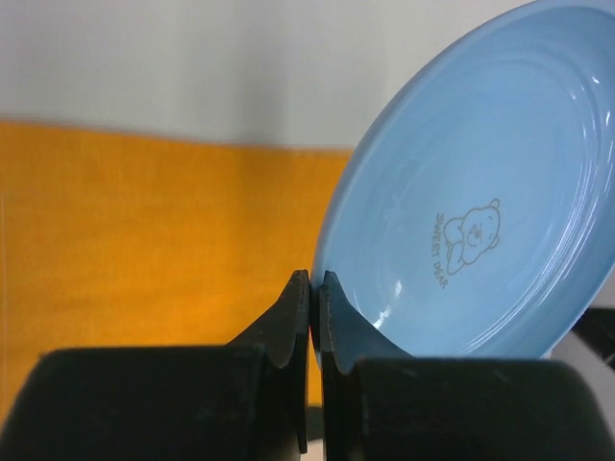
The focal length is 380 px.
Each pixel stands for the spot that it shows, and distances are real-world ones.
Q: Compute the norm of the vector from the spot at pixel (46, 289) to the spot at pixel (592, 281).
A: 36.3 cm
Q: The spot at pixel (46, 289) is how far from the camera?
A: 27.1 cm
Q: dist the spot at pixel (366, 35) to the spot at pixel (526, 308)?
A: 30.7 cm
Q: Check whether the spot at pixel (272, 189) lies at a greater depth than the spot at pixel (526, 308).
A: yes
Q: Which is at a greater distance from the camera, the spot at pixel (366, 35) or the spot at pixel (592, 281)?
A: the spot at pixel (366, 35)
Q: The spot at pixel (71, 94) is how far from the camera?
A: 26.1 cm
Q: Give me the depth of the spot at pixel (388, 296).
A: 17.1 cm
